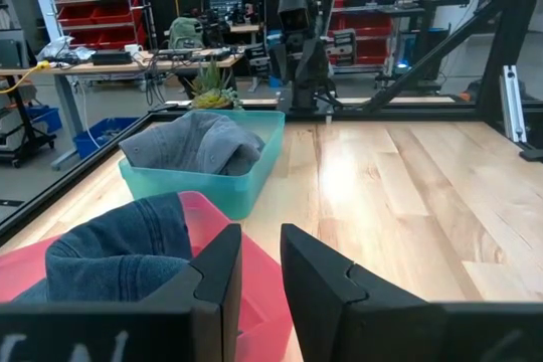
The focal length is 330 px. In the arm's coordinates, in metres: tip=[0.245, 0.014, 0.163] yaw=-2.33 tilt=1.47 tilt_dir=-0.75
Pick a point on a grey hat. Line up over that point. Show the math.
Grey hat: at (195, 142)
Going straight down, the gripper lands: below the image
Offset right in the image ≈ -0.069 m
Offset up in the image ≈ 0.351 m
Image right, in the arm's axes = (cos(yaw), sin(yaw)) = (cos(-2.33), sin(-2.33)) = (-0.688, -0.725)
Image up, in the arm's axes = (-sin(yaw), cos(yaw)) = (0.725, -0.688)
Move = offset right × image right + offset up × image up = -0.069 × (-0.688, -0.725) + 0.351 × (0.725, -0.688) = (0.302, -0.191) m
Goal = tip + move = (0.245, 0.014) + (0.302, -0.191) = (0.547, -0.177) m
Distance to move = √(0.302² + (-0.191)²) = 0.357 m
Lined up before the move (within 0.02 m)? 0.357 ≥ 0.02, so no
